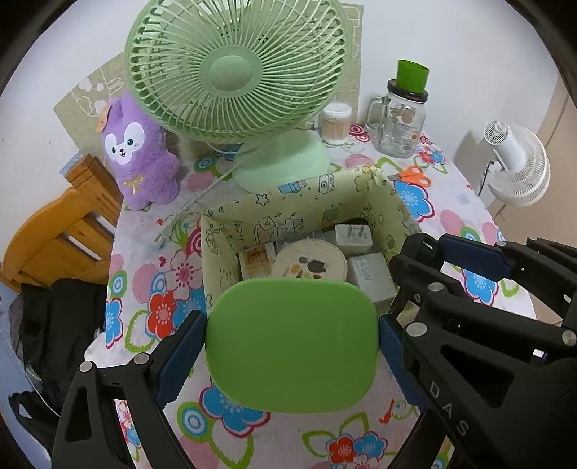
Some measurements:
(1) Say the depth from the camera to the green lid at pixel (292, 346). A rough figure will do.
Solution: 10 cm
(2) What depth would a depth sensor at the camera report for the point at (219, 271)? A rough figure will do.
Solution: 19 cm
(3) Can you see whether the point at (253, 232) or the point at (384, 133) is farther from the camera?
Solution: the point at (384, 133)
